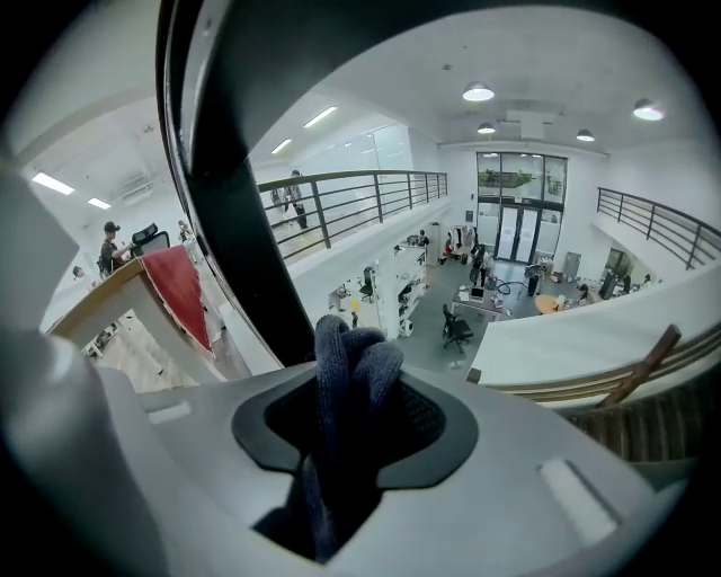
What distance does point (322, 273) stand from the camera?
171.3 centimetres

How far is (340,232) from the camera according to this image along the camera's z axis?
2.218 metres

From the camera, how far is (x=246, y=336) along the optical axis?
36.54 inches

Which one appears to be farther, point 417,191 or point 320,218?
point 417,191

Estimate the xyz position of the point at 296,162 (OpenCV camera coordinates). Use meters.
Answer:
(-2.340, -4.541, 5.353)

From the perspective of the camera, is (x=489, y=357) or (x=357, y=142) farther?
(x=357, y=142)

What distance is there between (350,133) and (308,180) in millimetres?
3905

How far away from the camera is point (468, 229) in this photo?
552.0cm

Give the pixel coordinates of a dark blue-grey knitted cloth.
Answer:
(350, 373)

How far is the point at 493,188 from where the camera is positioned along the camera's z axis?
4.575 m

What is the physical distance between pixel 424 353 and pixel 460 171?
6.041 m

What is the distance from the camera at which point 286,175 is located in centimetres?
596.2

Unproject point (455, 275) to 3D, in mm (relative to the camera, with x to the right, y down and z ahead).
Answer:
(3392, -312, 5534)

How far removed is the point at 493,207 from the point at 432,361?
577.3 cm

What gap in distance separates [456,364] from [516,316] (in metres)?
2.279

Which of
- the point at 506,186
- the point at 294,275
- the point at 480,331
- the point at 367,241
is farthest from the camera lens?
the point at 506,186

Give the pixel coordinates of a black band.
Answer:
[227, 170]

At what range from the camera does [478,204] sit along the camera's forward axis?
513.7cm

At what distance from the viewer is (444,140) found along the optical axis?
14.213ft
